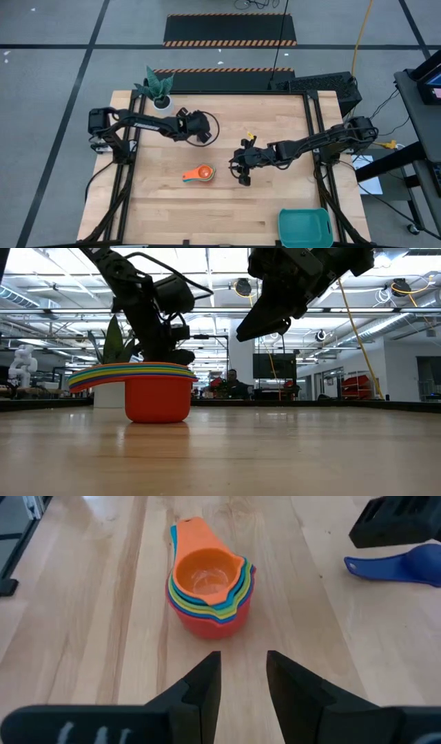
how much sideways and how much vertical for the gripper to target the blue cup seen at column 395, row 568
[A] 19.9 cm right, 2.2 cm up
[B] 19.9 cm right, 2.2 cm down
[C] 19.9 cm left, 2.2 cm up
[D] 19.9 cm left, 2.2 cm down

[A] 19.9 cm right, 2.2 cm up

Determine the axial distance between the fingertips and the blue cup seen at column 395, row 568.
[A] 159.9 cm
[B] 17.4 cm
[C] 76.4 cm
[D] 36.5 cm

[B] 17.4 cm

